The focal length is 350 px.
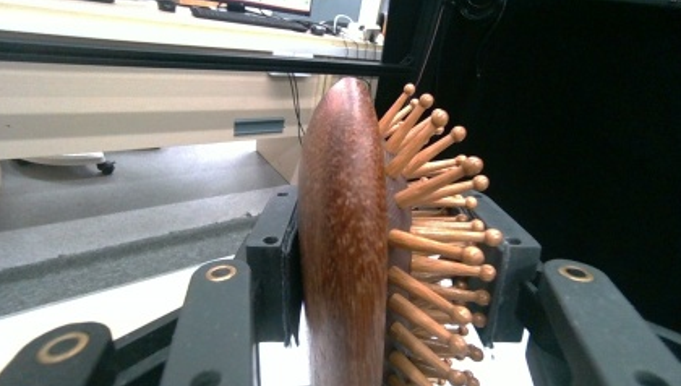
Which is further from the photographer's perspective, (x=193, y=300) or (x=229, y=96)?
(x=229, y=96)

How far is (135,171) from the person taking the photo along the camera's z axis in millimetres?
1649

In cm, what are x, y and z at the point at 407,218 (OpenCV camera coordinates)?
(1.8, 0.7, 9.7)

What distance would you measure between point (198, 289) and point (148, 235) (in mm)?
1406

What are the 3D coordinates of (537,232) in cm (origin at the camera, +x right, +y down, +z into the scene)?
(67.9, 13.7, 120.6)

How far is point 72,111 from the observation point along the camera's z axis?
1041 mm

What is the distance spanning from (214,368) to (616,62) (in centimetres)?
121.3

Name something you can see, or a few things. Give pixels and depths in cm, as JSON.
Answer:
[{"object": "brush", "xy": [346, 242], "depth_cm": 6.7}]

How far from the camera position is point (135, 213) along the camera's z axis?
139.0 cm

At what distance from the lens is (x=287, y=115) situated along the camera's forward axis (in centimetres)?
145.3

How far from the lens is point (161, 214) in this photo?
4.634 ft

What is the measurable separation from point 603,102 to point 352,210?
1188 mm

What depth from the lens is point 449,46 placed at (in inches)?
49.69

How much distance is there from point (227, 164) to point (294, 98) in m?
0.67

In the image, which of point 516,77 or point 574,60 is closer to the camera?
point 574,60

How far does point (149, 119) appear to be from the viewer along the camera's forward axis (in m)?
1.18

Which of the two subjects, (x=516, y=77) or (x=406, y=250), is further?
(x=516, y=77)

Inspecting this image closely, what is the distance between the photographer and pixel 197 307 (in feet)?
0.20
